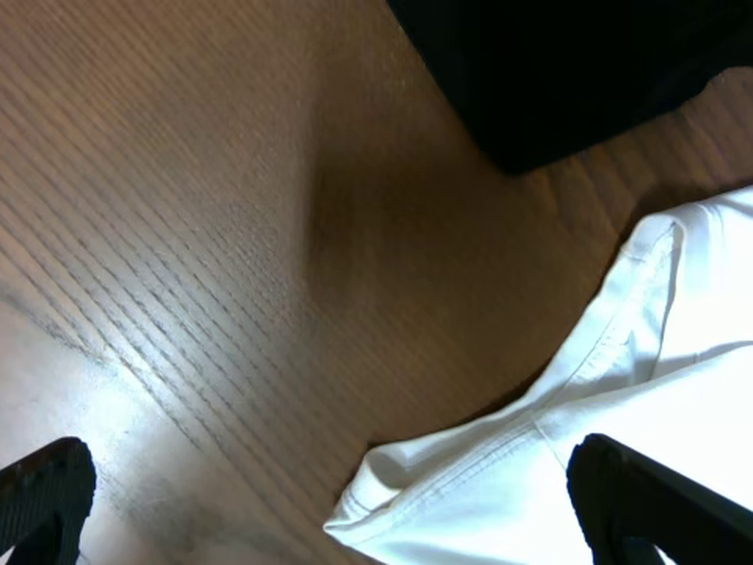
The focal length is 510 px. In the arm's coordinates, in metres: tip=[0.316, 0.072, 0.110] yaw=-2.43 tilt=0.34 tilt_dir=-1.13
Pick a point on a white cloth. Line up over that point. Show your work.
White cloth: pixel (691, 369)
Going straight down, the gripper lands at: (304, 326)
Error right in the picture ≈ 0.167 m
Error up in the picture ≈ -0.018 m
Picture right, in the arm's axes = (cos(yaw), sin(yaw)) = (cos(-2.43), sin(-2.43)) = (-0.757, -0.653)
Picture up, in the arm's axes = (-sin(yaw), cos(yaw)) = (0.653, -0.757)
Move = error right * picture right + error up * picture up = 0.167 * (-0.757, -0.653) + (-0.018) * (0.653, -0.757) = (-0.138, -0.095) m
New position = tip + move = (0.316, 0.072) + (-0.138, -0.095) = (0.178, -0.023) m
Length of the move = sqrt((-0.138)^2 + (-0.095)^2) = 0.168 m
Lined up to begin with (within 0.02 m)? 0.168 >= 0.02, so no
